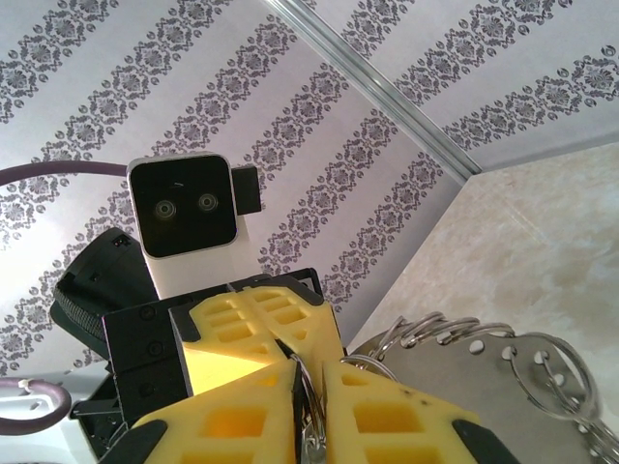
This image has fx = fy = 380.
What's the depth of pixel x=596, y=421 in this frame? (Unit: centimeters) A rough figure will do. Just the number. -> 24
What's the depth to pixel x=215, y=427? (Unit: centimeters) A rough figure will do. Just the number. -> 7
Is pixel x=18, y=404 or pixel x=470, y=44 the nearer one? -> pixel x=18, y=404
